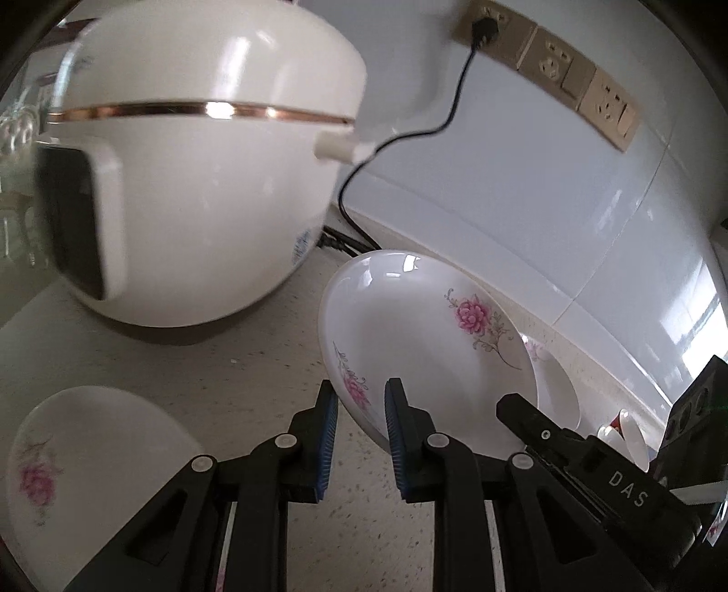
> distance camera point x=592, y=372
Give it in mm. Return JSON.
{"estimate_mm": 347}
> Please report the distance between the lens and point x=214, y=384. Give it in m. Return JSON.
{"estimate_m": 0.161}
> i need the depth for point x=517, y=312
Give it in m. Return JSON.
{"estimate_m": 0.343}
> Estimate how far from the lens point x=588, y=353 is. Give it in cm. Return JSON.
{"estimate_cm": 34.3}
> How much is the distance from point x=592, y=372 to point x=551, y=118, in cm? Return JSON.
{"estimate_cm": 39.7}
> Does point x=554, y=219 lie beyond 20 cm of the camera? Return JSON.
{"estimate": true}
